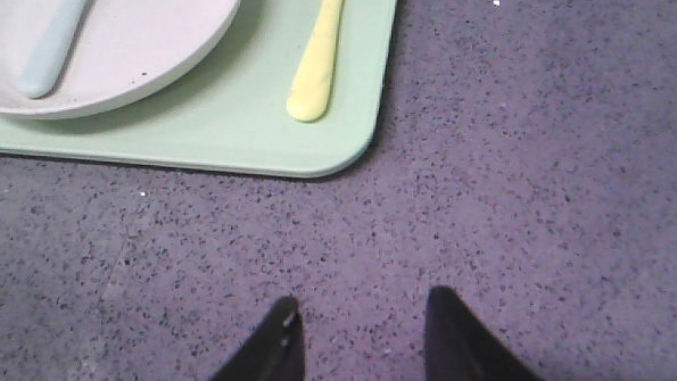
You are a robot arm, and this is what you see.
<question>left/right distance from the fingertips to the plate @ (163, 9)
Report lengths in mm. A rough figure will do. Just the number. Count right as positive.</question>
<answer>-133</answer>
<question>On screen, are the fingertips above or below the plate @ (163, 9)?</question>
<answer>below</answer>
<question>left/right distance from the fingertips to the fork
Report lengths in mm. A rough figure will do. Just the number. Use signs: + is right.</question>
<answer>-34</answer>
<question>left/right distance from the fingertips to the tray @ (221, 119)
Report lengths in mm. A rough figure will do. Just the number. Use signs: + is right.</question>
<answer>-83</answer>
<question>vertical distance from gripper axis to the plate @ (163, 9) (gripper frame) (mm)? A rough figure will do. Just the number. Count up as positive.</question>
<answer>+47</answer>
